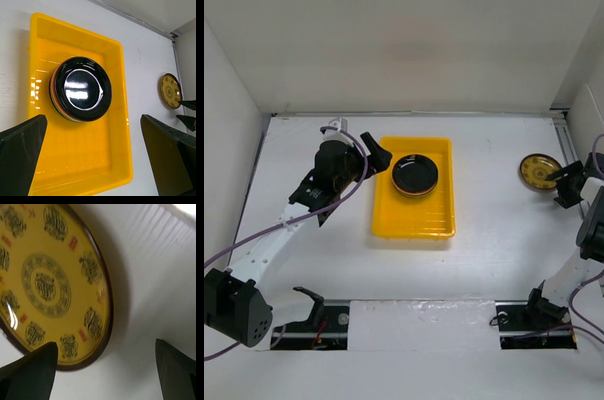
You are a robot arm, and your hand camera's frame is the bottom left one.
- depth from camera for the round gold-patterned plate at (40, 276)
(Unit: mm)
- 179 millimeters
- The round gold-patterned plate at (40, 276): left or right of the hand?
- left
